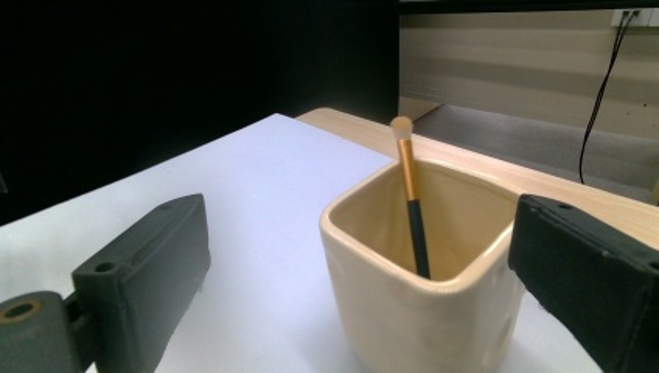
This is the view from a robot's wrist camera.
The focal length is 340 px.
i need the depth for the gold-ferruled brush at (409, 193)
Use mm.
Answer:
Approximately 189mm
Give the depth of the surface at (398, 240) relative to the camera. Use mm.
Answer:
Approximately 218mm
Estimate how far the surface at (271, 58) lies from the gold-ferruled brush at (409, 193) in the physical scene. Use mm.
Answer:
Approximately 797mm
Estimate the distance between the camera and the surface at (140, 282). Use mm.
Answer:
Approximately 62mm
